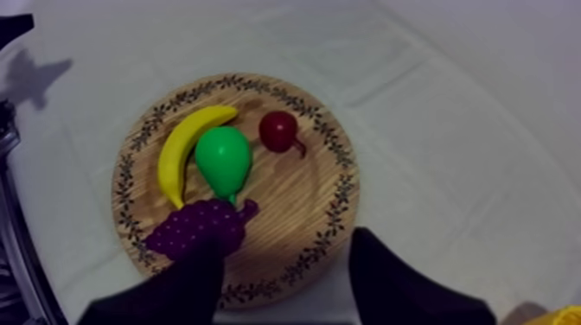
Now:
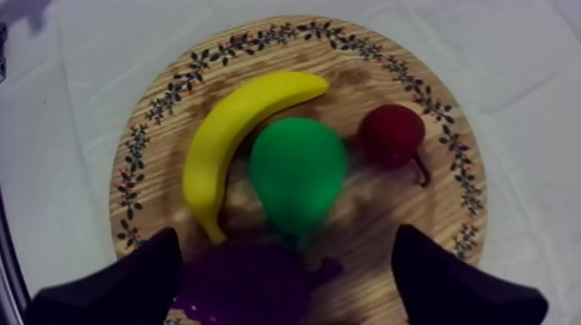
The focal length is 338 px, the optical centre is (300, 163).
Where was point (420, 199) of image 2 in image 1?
[307, 165]
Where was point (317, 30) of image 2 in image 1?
[228, 82]
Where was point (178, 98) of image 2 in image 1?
[149, 135]
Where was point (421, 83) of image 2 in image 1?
[296, 98]
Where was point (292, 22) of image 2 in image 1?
[212, 79]
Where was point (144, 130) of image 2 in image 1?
[130, 156]
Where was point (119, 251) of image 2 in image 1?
[120, 231]
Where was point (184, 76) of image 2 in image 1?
[151, 121]
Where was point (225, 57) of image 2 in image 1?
[174, 107]
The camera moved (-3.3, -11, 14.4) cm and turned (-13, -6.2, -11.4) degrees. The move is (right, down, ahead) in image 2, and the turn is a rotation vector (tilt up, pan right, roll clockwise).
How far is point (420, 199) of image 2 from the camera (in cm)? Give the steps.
Same point in image 1: (307, 165)
Lens distortion: too large to triangulate
Depth ≈ 24.9 cm
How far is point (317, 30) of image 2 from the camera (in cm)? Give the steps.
Same point in image 1: (228, 82)
Lens distortion: too large to triangulate
Depth ≈ 27.2 cm
